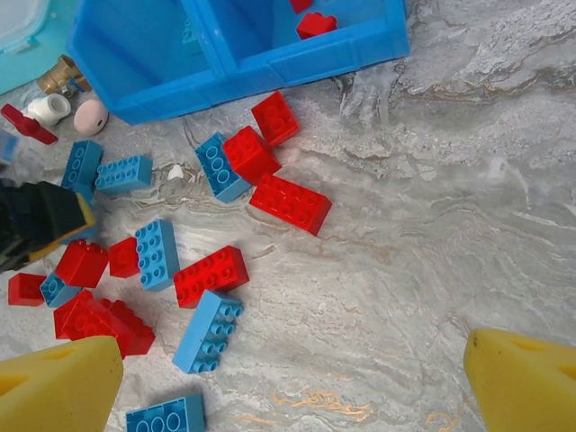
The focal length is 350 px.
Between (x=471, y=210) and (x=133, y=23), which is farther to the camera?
(x=133, y=23)

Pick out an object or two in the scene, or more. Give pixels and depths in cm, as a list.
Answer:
- pink disc (91,114): 45.1 cm
- brass fitting (58,76): 49.6 cm

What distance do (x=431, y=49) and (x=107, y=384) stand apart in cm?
32.6

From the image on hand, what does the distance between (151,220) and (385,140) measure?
252 millimetres

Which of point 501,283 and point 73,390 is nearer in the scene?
point 73,390

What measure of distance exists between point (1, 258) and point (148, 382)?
0.168 meters

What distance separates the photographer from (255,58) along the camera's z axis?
0.990 ft

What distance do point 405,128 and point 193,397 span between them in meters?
0.278

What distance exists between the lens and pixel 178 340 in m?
0.318

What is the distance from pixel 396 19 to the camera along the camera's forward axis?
0.248 metres

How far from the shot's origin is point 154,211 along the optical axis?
0.378 metres

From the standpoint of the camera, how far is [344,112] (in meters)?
0.316

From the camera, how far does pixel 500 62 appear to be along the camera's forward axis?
269 mm

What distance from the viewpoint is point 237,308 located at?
28.9 cm

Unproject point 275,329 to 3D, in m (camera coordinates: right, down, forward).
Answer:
(-0.011, 0.091, 0.283)

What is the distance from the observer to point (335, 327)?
26.4 centimetres

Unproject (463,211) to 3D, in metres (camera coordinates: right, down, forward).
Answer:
(0.125, -0.004, 0.250)

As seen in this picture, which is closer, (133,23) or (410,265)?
(410,265)
